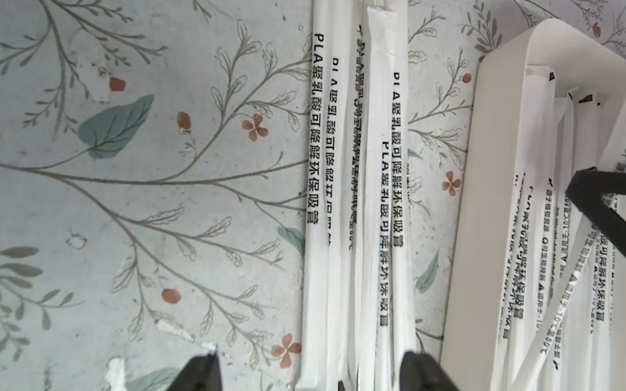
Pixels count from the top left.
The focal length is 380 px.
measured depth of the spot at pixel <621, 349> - 11.5 in
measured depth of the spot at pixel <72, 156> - 5.9 in
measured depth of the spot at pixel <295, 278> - 7.5 in
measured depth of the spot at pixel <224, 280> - 7.0 in
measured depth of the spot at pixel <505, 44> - 8.7 in
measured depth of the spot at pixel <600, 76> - 9.9 in
